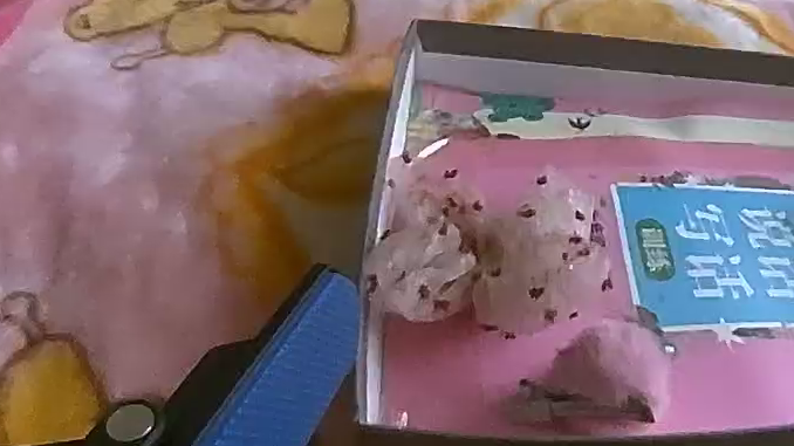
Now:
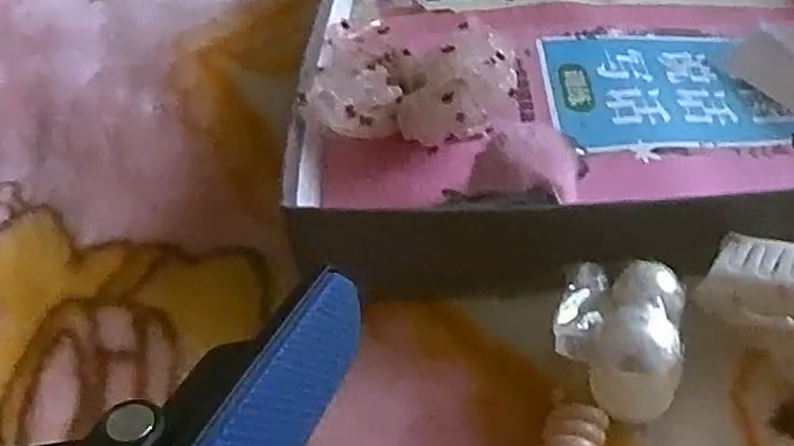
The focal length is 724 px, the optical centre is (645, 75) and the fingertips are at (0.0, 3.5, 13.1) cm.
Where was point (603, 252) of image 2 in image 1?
out of view
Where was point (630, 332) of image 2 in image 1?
out of view
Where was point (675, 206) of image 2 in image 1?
[774, 430]
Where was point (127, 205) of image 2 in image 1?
[158, 353]
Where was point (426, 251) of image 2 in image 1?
out of view
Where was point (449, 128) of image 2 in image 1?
[534, 322]
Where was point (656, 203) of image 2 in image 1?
[756, 429]
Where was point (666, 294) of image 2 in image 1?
out of view
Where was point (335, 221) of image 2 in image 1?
[412, 440]
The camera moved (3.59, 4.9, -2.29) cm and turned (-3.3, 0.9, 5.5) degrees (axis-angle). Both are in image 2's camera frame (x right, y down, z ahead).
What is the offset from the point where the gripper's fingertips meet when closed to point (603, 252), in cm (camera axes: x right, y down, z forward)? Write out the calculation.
Same point in image 1: out of view, so can't triangulate
Estimated depth ≈ 22.0 cm
Right of the camera = (x − centre x) × depth / focal length = (603 − 645) × 22.0 / 724 = -1.3 cm
Down from the camera = (y − centre y) × depth / focal length = (252 − 75) × 22.0 / 724 = 5.4 cm
Offset = (right, down, depth) − fingertips = (-1.3, 5.4, 22.0) − (0.0, 3.5, 13.1) = (-1.3, 1.9, 8.9) cm
Between the fingers? no
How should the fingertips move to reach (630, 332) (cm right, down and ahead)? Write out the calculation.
Same point in image 1: out of view, so can't triangulate
Estimated depth ≈ 18.1 cm
Right of the camera ≈ -0.4 cm
Down from the camera ≈ 6.7 cm
Offset = (right, down, depth) − fingertips = (-0.4, 6.7, 18.1) − (0.0, 3.5, 13.1) = (-0.4, 3.2, 5.0) cm
Between the fingers? no
